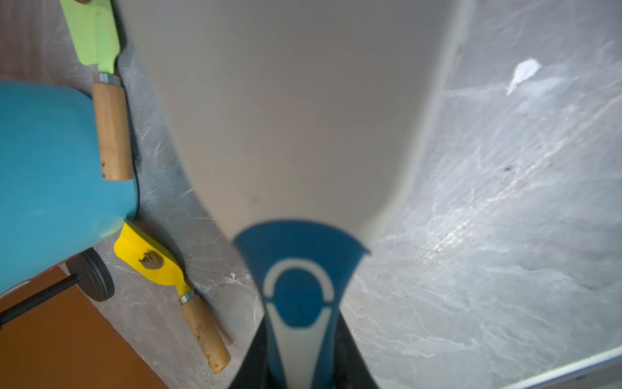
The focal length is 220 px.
Can you tell if the spot at (446,274) is closer to the camera than the spot at (139,36)? (Y/N)
Answer: Y
Is the spot at (431,111) more distant from the camera than 20 centimeters? (Y/N)
Answer: N
Seen from the camera, which is farther off, the spot at (488,29) or the spot at (358,368)?
Answer: The spot at (488,29)
How much distance lies between the spot at (377,362) and the spot at (431,111), point to point?
Answer: Roughly 18.4 centimeters
